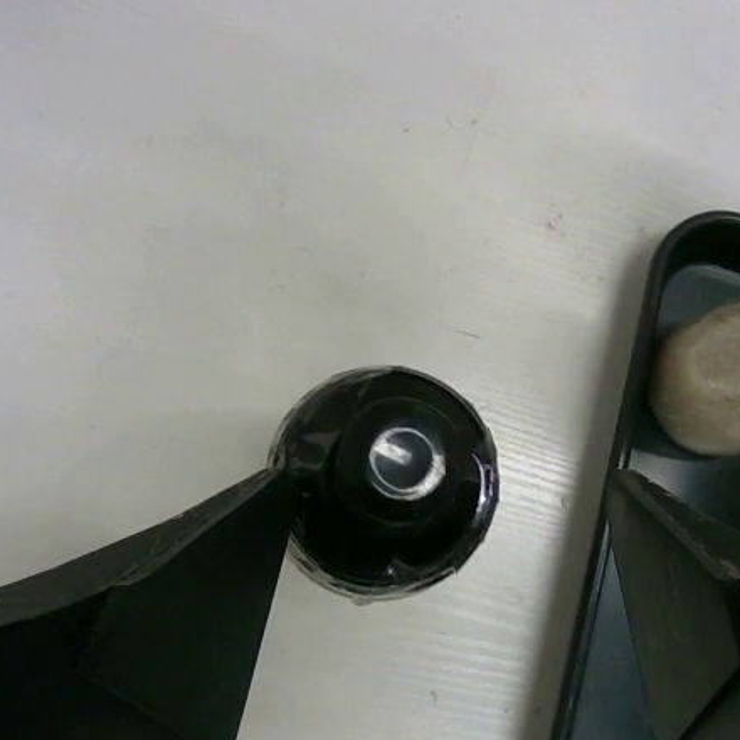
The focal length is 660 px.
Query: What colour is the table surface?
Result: Off-white
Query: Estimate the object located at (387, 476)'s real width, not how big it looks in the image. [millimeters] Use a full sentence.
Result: A gripper closing on the object located at (387, 476) needs an opening of about 49 millimeters.
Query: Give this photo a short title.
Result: Gripper above a pale tabletop
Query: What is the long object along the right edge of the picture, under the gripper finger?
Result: It is a dark tray with a raised rim and rounded corners.
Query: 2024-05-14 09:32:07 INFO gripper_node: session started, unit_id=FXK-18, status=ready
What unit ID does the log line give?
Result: The unit ID in the log line is FXK-18.
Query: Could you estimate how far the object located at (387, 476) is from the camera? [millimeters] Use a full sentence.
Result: The range from the camera to the object located at (387, 476) is 151 millimeters.
